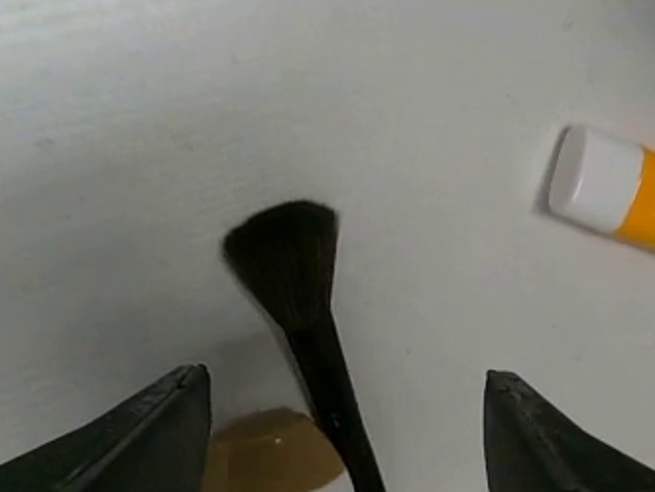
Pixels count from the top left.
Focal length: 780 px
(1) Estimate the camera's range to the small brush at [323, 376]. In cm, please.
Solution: Its depth is about 26.8 cm.
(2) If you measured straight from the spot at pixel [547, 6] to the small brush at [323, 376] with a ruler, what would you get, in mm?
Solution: Looks like 152 mm.
